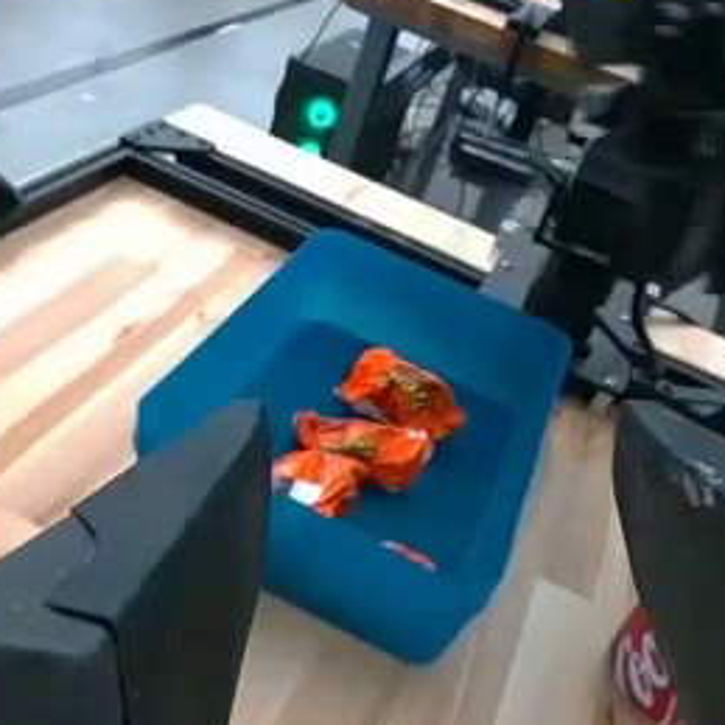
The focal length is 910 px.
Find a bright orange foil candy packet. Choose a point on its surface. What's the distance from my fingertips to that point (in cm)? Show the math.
Where the fingertips would meet: pixel (453, 449), depth ≈ 11.0 cm
Bright orange foil candy packet: pixel (393, 390), depth ≈ 56.8 cm
Forward = object depth − fingertip depth = 56.8 − 11.0 = 45.8 cm
Right of the fingertips ≈ 0.5 cm
Down from the fingertips ≈ 4.3 cm
Distance = √(forward² + right² + down²) = √(45.8² + 0.5² + 4.3²) = 46.0 cm
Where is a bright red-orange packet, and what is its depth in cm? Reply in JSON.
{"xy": [323, 477], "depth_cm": 47.1}
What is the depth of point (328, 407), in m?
0.571
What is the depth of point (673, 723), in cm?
43.0
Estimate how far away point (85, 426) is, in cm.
49.6
